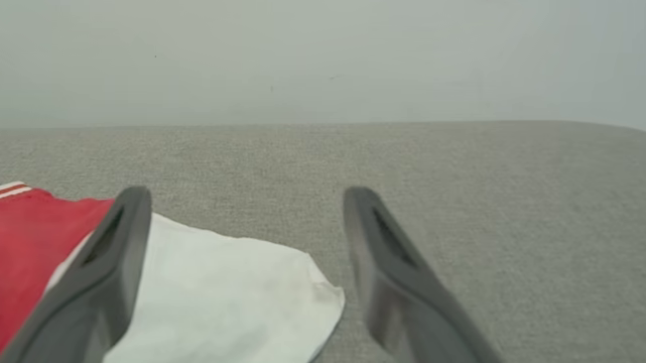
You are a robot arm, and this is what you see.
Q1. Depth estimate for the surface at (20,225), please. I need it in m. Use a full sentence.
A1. The estimated depth of the surface at (20,225) from the camera is 0.236 m.

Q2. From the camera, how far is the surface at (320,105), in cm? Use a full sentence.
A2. The distance between the lens and the surface at (320,105) is 56.3 cm.

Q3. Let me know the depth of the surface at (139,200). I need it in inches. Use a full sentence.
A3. The surface at (139,200) lies at roughly 3.8 in from the camera.

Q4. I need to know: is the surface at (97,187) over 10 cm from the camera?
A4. yes

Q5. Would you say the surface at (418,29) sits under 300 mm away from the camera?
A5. no

